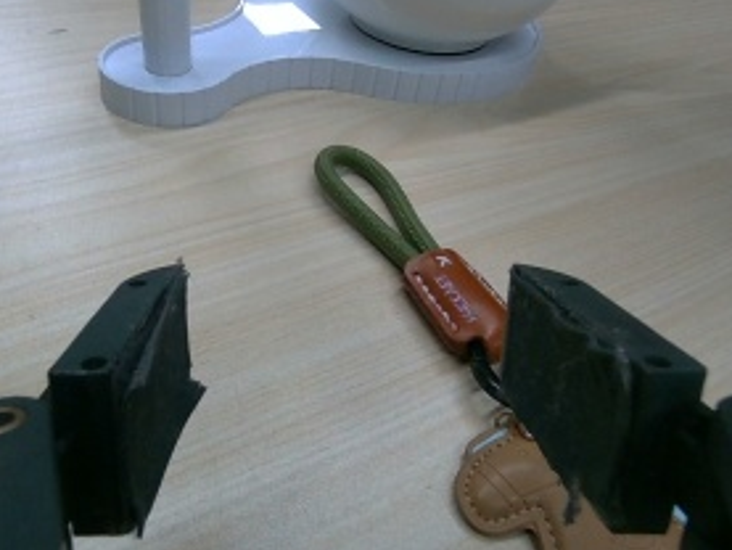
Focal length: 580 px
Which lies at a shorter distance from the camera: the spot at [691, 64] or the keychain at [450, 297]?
the keychain at [450, 297]
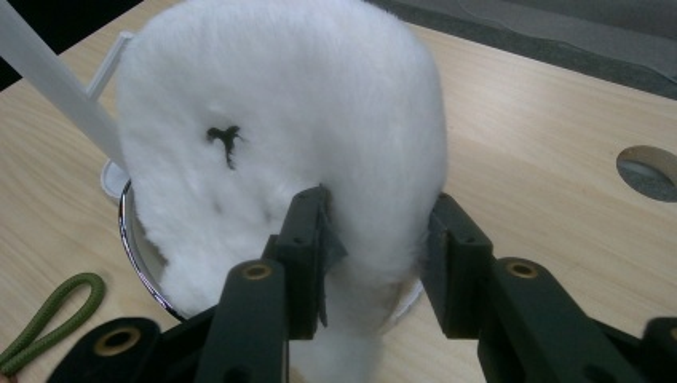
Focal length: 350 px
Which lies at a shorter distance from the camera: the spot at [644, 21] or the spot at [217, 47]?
the spot at [217, 47]
